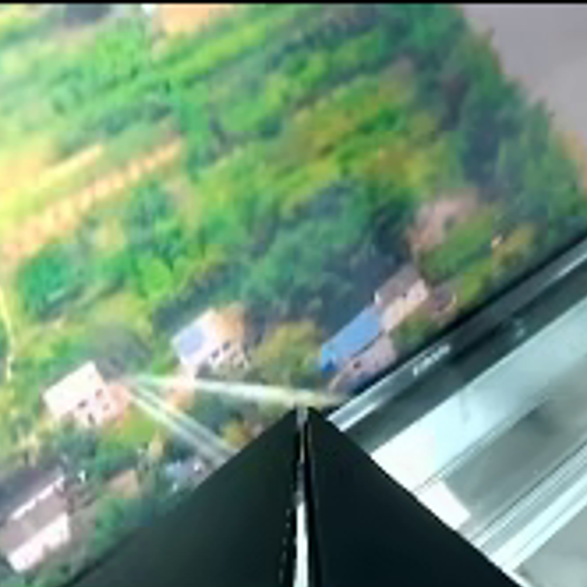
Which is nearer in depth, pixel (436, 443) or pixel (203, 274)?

pixel (203, 274)

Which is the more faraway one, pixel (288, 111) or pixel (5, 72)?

pixel (288, 111)

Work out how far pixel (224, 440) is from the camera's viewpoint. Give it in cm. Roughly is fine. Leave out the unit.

41

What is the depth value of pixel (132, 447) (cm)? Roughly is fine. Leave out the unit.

38

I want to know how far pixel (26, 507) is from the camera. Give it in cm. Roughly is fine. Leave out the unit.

36

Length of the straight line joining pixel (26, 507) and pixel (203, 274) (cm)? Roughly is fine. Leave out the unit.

13

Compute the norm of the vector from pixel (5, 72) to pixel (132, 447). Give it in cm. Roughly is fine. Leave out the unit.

17

